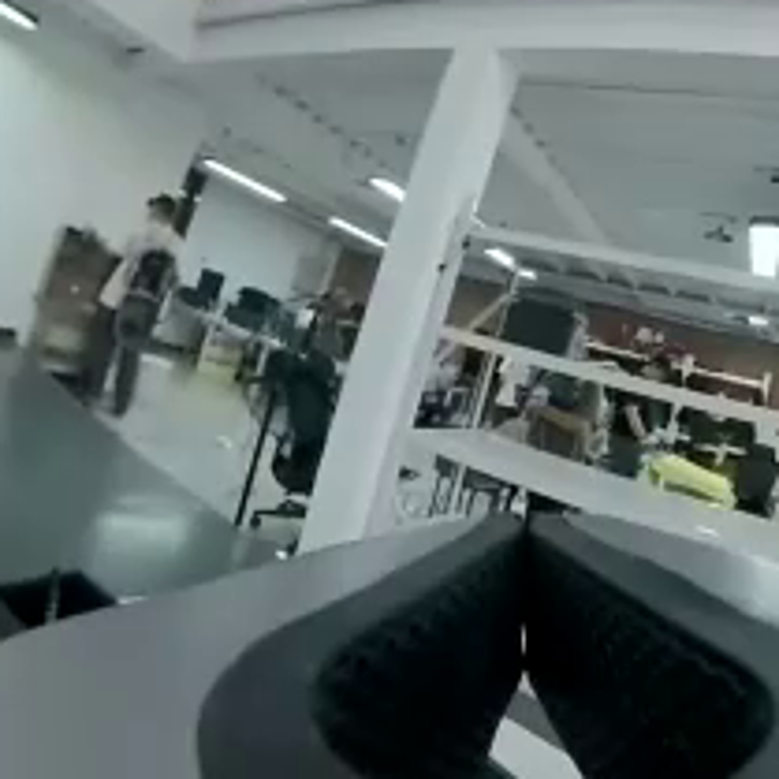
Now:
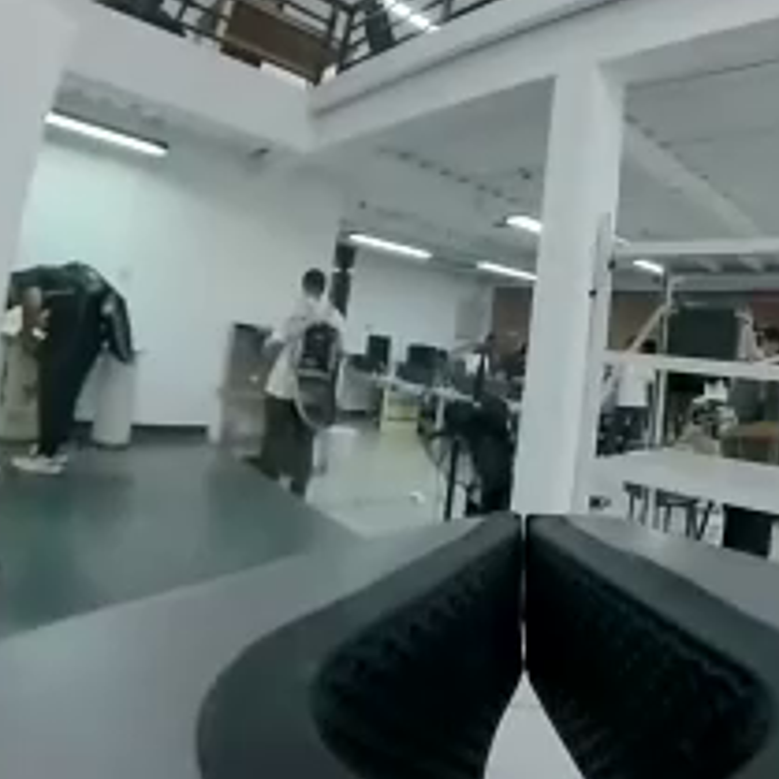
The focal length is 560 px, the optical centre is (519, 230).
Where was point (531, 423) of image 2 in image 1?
[354, 385]
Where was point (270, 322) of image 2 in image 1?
[104, 232]
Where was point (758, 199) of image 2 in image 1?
[615, 216]
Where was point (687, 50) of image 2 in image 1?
[587, 58]
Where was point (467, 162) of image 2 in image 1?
[344, 113]
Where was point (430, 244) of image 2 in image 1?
[286, 187]
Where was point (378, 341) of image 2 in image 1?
[211, 276]
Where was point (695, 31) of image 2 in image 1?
[598, 42]
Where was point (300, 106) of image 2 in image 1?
[187, 13]
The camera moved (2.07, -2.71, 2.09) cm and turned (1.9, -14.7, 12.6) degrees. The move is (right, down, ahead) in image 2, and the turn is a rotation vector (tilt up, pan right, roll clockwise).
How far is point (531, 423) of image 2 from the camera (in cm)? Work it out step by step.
Same point in image 1: (354, 385)
Lens distortion: small
Without the rotation = (354, 385) rotated by (-1.9, 14.7, -12.6) degrees = (539, 416)
Shift in x = 539 - 531 = 8 px, too small to triangulate
Depth ≈ 220.0 cm
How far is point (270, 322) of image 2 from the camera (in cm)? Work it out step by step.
Same point in image 1: (104, 232)
Lens distortion: too large to triangulate
Depth ≈ 506.1 cm
